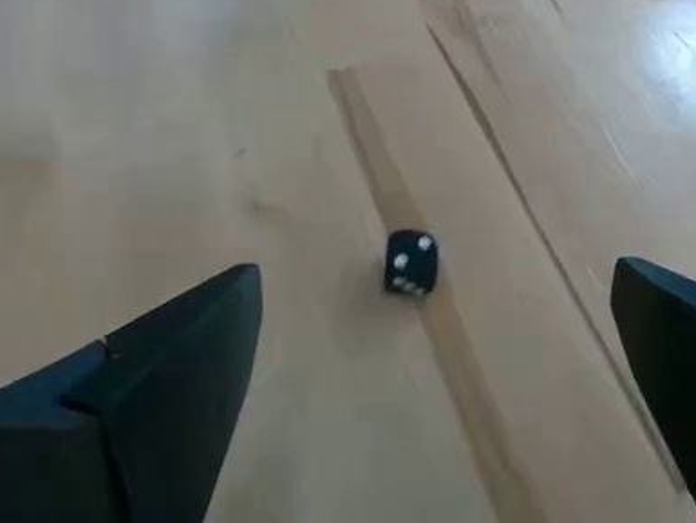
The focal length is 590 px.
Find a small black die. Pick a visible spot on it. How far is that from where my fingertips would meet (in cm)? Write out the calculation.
Where the fingertips would meet: at (451, 294), depth ≈ 10.9 cm
Small black die: at (411, 248), depth ≈ 15.6 cm
Forward = object depth - fingertip depth = 15.6 - 10.9 = 4.7 cm
Right of the fingertips ≈ -0.6 cm
Down from the fingertips ≈ -0.4 cm
Distance = √(forward² + right² + down²) = √(4.7² + (-0.6)² + (-0.4)²) = 4.8 cm
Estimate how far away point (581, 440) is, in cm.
14.4
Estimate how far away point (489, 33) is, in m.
0.223
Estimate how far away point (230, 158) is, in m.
0.181
